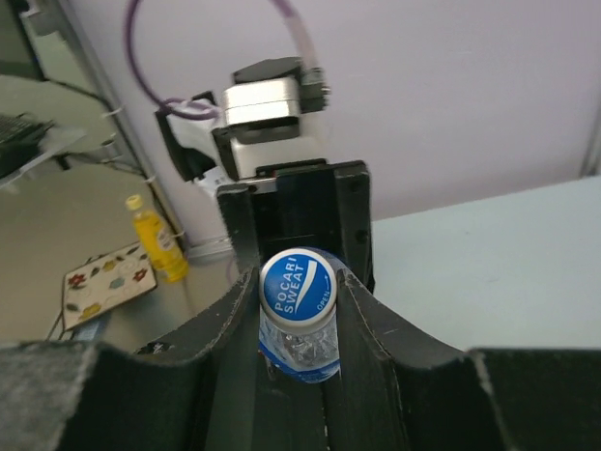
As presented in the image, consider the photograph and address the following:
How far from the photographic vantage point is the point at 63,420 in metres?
0.030

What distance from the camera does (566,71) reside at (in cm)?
76.8

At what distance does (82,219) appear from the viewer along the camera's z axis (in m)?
1.006

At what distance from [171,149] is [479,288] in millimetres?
586

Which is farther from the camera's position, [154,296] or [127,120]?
[154,296]

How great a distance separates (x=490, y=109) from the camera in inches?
31.88

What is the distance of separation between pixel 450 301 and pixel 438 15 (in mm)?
526

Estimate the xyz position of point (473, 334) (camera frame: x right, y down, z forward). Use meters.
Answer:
(0.289, 0.182, 0.622)

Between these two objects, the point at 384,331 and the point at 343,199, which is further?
the point at 343,199

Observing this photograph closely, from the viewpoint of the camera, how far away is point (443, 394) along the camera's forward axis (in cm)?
3.7

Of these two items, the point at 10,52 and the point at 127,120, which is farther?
the point at 127,120

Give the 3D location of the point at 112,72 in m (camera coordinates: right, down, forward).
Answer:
(-0.357, -0.290, 0.717)

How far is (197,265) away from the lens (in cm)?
91.4

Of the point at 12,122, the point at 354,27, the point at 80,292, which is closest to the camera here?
the point at 354,27

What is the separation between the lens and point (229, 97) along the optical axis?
21.1 cm

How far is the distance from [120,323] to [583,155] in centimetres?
113.4

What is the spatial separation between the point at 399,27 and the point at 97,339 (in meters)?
0.869

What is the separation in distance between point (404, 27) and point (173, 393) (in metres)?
0.791

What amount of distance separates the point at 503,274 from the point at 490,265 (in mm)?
32

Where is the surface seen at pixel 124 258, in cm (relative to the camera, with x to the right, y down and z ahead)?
(-45.2, 8.4, 96.6)

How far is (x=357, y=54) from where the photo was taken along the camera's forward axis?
72.6 centimetres

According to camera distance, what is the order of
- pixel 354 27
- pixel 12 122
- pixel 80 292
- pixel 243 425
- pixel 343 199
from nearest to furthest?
pixel 243 425 → pixel 343 199 → pixel 354 27 → pixel 12 122 → pixel 80 292

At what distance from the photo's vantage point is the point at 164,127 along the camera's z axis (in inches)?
21.53
